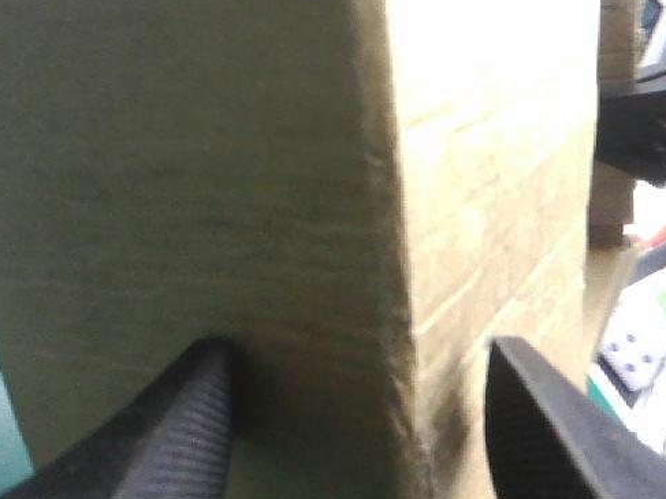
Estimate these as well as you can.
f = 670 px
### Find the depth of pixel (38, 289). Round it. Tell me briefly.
6 inches or so.

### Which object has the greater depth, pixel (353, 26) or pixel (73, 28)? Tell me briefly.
It would be pixel (73, 28).

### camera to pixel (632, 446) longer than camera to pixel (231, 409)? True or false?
false

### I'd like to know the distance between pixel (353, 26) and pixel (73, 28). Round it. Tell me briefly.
Around 2 inches, point to point.

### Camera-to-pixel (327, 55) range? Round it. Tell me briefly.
The camera is 4 inches from pixel (327, 55).

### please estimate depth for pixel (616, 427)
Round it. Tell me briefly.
About 3 inches.

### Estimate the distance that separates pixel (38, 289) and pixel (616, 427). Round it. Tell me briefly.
approx 4 inches

